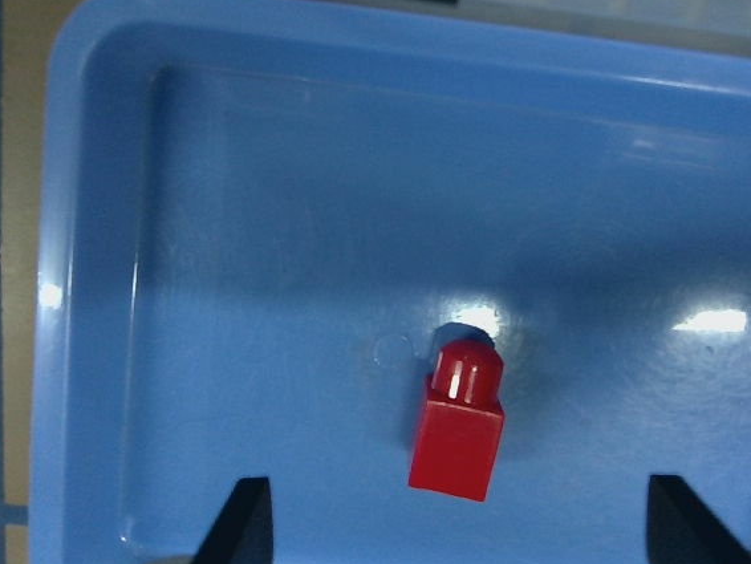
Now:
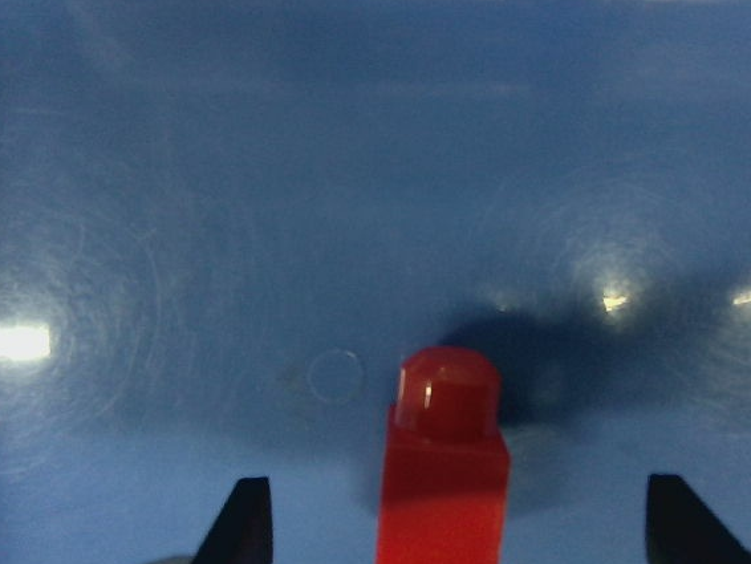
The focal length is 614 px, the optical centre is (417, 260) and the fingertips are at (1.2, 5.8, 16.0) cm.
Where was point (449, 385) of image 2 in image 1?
[470, 365]
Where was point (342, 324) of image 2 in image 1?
[401, 318]
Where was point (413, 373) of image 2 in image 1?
[447, 355]
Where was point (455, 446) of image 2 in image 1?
[470, 405]
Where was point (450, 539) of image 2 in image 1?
[461, 466]
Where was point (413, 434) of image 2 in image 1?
[443, 395]
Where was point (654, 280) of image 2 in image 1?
[614, 311]
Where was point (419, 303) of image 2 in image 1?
[454, 308]
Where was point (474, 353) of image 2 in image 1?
[488, 346]
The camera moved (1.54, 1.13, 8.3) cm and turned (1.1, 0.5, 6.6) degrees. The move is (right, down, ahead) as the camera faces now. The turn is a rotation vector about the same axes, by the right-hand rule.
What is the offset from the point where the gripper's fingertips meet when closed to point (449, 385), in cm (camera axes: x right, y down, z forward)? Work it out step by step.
Match in image 1: (470, 365)
Lens distortion: small
Corrected for the turn = (470, 365) rotated by (-1.1, -0.5, -6.6) degrees = (477, 371)
Parallax in x = 477 - 449 = 28 px
Pixels from centre = 477 - 417 = 60 px
Depth = (focal length * move right - pixels from centre * move ahead) / parallax = (614 * 1.54 - 60 * 8.3) / 28 = (945.56 - 498) / 28 = 447.56 / 28 = 16.0 cm
Right of the camera = (x - centre x) * depth / focal length = (449 - 417) * 16.0 / 614 = 0.8 cm
Down from the camera = (y - centre y) * depth / focal length = (385 - 260) * 16.0 / 614 = 3.3 cm
From the fingertips = (right, down, depth) - fingertips = (0.8, 3.3, 16.0) - (1.2, 5.8, 16.0) = (-0.4, -2.5, 0.0) cm
Between the fingers? no
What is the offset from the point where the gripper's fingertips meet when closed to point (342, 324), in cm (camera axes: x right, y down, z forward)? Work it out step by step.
Match in image 1: (401, 318)
Lens distortion: small
Corrected for the turn = (401, 318) rotated by (-1.1, -0.5, -6.6) degrees = (403, 332)
Parallax in x = 403 - 342 = 61 px
Pixels from centre = 403 - 417 = -14 px
Depth = (focal length * move right - pixels from centre * move ahead) / parallax = (614 * 1.54 - (-14) * 8.3) / 61 = (945.56 - (-116.2)) / 61 = 1061.76 / 61 = 17.4 cm
Right of the camera = (x - centre x) * depth / focal length = (342 - 417) * 17.4 / 614 = -2.1 cm
Down from the camera = (y - centre y) * depth / focal length = (324 - 260) * 17.4 / 614 = 1.8 cm
From the fingertips = (right, down, depth) - fingertips = (-2.1, 1.8, 17.4) - (1.2, 5.8, 16.0) = (-3.3, -4.0, 1.4) cm
Between the fingers? no
